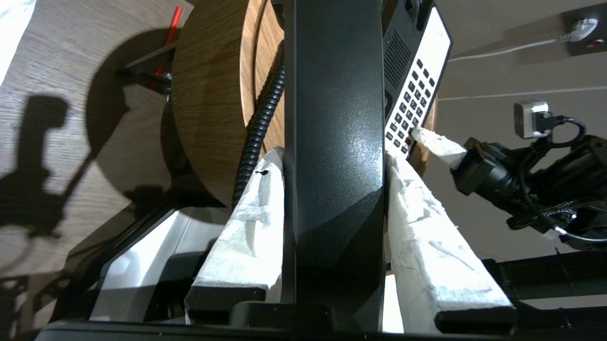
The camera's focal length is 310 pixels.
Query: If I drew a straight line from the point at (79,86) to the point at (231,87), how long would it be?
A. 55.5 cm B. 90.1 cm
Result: A.
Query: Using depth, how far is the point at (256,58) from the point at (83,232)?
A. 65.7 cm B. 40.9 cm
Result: A.
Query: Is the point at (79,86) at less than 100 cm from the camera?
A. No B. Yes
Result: B.
